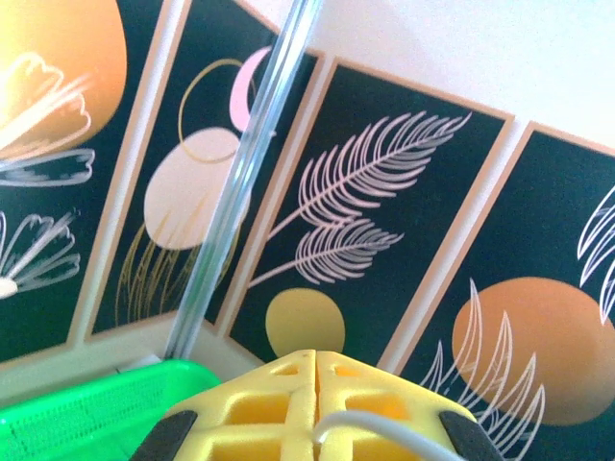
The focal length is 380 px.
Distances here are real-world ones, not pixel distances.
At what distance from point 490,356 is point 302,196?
43.2 cm

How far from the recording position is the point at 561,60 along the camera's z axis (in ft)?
1.771

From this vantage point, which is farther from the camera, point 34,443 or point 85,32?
point 34,443

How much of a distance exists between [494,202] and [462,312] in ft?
0.613

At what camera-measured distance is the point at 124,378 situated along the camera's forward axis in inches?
24.77

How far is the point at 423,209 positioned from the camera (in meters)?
0.644

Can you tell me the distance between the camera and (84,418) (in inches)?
23.22

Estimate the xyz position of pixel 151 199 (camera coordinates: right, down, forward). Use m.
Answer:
(-0.260, -0.056, 0.638)

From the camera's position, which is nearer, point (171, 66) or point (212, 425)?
point (212, 425)

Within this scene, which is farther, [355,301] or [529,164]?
[355,301]

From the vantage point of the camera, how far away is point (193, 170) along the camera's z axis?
0.690 metres

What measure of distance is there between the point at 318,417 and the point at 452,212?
2.008ft

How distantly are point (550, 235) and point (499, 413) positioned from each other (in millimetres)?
297

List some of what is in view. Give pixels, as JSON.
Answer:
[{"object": "whitish cable", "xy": [404, 428]}]

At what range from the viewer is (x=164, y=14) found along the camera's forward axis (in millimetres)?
505

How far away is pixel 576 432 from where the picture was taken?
0.565 metres

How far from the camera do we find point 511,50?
1.863ft

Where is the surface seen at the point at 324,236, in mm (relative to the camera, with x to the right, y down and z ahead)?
(36, 8, 731)
